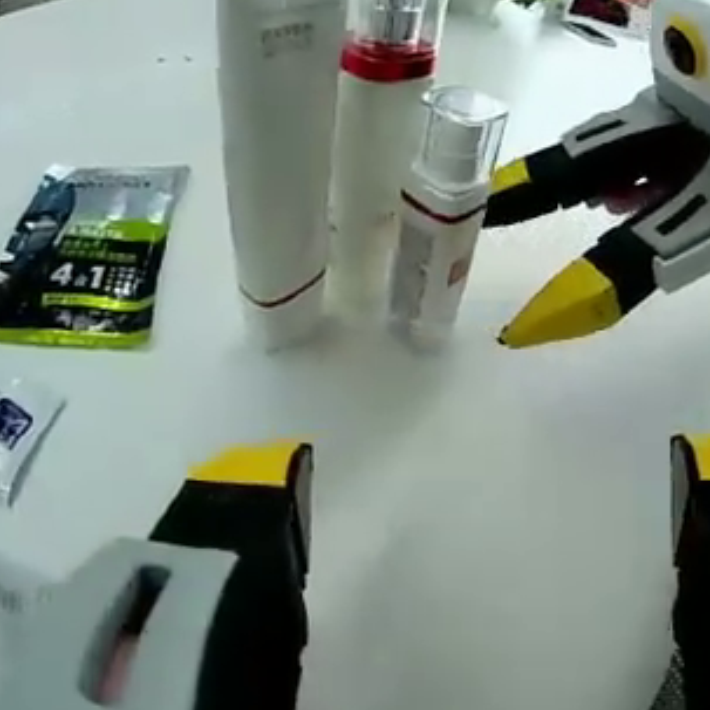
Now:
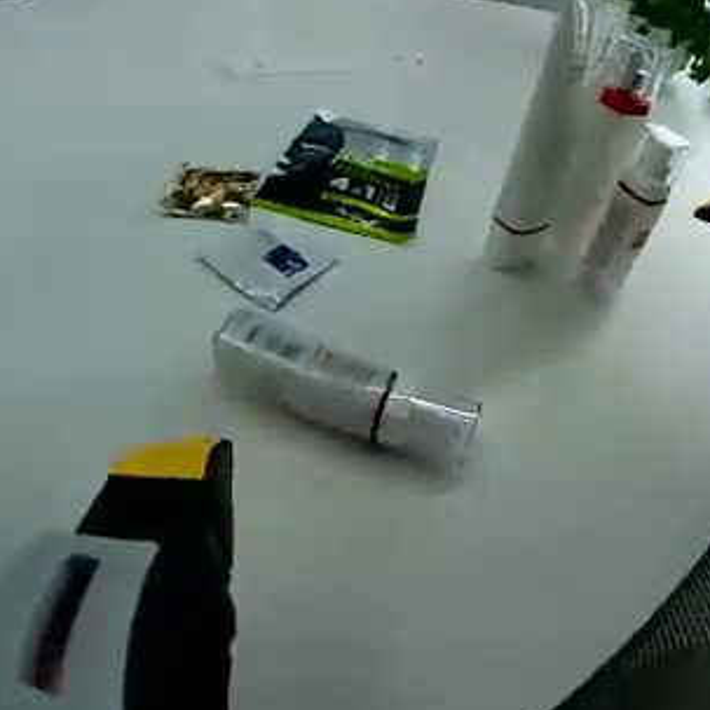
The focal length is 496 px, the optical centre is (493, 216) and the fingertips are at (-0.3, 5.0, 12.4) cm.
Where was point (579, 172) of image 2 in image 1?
[346, 183]
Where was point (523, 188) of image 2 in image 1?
[254, 241]
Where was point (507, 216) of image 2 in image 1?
[248, 282]
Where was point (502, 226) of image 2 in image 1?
[247, 296]
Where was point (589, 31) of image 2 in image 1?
out of view
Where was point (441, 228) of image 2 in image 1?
[190, 305]
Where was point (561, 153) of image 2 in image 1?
[292, 170]
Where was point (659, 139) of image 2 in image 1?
[449, 115]
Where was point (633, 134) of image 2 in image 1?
[412, 111]
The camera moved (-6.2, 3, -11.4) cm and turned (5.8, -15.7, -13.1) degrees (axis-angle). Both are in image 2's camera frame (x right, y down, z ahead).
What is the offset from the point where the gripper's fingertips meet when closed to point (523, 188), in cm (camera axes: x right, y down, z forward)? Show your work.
In image 1: (254, 241)
Lens distortion: too large to triangulate
Depth by eye ≈ 30.5 cm
Right of the camera = (x - centre x) × depth / focal length = (523 - 493) × 30.5 / 496 = 1.8 cm
Down from the camera = (y - centre y) × depth / focal length = (188 - 216) × 30.5 / 496 = -1.7 cm
Offset = (right, down, depth) - fingertips = (1.8, -1.7, 30.5) - (-0.3, 5.0, 12.4) = (2.1, -6.7, 18.1) cm
Between the fingers? no
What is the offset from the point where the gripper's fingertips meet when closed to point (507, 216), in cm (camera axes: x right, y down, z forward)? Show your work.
In image 1: (248, 282)
Lens distortion: too large to triangulate
Depth by eye ≈ 31.8 cm
Right of the camera = (x - centre x) × depth / focal length = (507 - 493) × 31.8 / 496 = 0.9 cm
Down from the camera = (y - centre y) × depth / focal length = (216 - 216) × 31.8 / 496 = 0.0 cm
Offset = (right, down, depth) - fingertips = (0.9, 0.0, 31.8) - (-0.3, 5.0, 12.4) = (1.2, -5.0, 19.4) cm
Between the fingers? no
